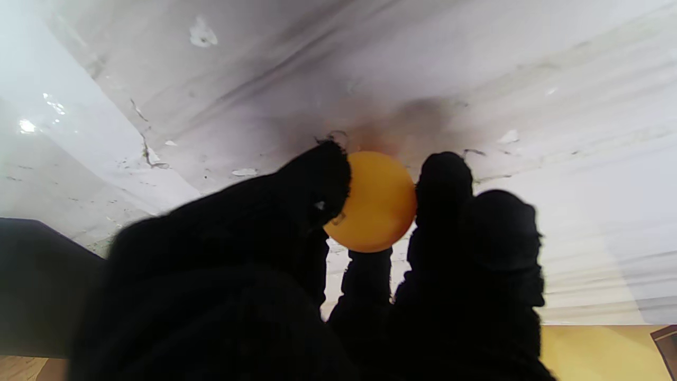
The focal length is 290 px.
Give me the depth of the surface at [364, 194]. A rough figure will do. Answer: Approximately 105 millimeters.
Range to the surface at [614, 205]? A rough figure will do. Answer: Approximately 151 millimeters.
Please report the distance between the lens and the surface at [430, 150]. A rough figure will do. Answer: Approximately 119 millimeters.
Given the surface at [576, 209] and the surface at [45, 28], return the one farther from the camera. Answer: The surface at [576, 209].
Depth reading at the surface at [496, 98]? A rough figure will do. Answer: Approximately 97 millimeters.
